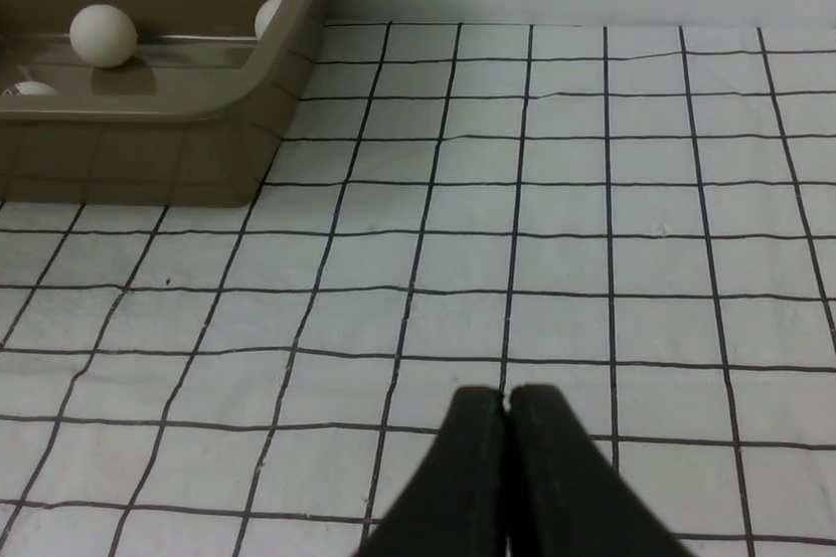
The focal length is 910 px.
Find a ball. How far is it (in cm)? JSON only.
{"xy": [101, 33], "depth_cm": 57.7}
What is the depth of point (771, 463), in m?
0.358
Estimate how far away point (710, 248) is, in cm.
44.6
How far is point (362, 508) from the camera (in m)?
0.357
